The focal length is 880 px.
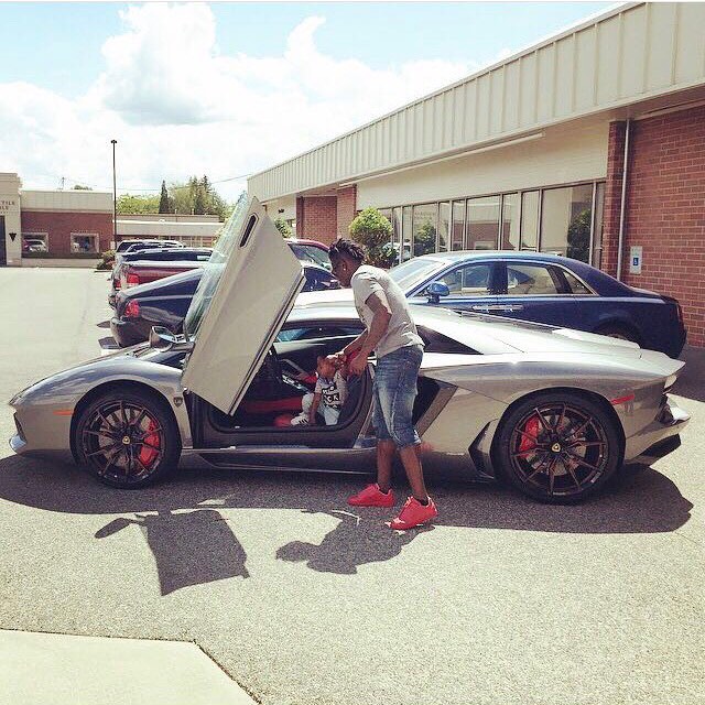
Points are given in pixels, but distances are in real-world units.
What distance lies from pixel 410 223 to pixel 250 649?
873 inches

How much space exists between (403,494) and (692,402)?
4541 millimetres

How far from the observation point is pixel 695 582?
167 inches

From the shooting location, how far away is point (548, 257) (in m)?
9.83

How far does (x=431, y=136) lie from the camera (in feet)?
67.0

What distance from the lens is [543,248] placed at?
17.4 meters

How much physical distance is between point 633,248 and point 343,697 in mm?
12440

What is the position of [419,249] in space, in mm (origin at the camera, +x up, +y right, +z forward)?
(2877, 1861, 24484)

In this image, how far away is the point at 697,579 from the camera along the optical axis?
14.0 ft

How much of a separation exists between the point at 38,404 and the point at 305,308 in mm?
1889

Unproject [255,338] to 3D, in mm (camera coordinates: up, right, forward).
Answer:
(80, -567, 5102)

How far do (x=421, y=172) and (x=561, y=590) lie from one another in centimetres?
2049

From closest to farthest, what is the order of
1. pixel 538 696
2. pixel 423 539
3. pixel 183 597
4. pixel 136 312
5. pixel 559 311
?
pixel 538 696
pixel 183 597
pixel 423 539
pixel 559 311
pixel 136 312

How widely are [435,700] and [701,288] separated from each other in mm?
11189

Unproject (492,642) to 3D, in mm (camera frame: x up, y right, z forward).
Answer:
(-1188, 575, 3588)

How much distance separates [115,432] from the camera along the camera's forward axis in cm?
566

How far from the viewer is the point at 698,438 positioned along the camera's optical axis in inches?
288

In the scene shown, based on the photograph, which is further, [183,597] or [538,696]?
[183,597]

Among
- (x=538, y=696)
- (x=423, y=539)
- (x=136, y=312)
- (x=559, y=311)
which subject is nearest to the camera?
(x=538, y=696)

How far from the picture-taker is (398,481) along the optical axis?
19.4 feet

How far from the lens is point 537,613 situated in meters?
3.89

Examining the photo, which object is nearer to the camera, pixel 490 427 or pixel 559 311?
pixel 490 427

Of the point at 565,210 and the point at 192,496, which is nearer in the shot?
the point at 192,496
